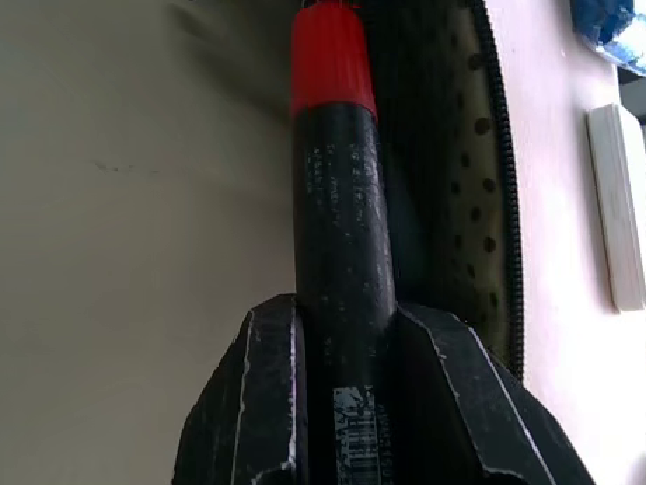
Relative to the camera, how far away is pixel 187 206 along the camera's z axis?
6.39 inches

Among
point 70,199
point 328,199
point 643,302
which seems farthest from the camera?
point 643,302

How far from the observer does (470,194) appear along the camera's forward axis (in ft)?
0.415

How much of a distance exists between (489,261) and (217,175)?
3.54 inches

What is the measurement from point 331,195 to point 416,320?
2.7 cm

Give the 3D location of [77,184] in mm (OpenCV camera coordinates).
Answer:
(-62, -15, 137)

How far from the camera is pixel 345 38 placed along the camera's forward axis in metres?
0.115

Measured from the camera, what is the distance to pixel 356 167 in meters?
0.101

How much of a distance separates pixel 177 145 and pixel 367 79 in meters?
0.072

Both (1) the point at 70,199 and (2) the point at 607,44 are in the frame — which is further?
(2) the point at 607,44

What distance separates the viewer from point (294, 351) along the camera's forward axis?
75 mm

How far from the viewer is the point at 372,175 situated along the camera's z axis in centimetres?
10.2

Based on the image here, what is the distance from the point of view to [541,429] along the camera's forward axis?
6.3 centimetres

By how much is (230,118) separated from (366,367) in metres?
0.126

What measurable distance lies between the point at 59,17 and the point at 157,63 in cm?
3.0

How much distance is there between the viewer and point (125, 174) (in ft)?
0.488

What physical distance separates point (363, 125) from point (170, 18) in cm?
9.8

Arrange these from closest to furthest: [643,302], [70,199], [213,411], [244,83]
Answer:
[213,411], [70,199], [244,83], [643,302]

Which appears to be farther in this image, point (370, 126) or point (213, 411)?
point (370, 126)

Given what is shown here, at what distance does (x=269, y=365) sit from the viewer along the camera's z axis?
0.071m

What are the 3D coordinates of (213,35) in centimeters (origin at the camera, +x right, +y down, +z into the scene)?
(-3.7, -6.9, 18.5)

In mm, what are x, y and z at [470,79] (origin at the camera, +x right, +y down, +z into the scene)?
(32, -36, 123)
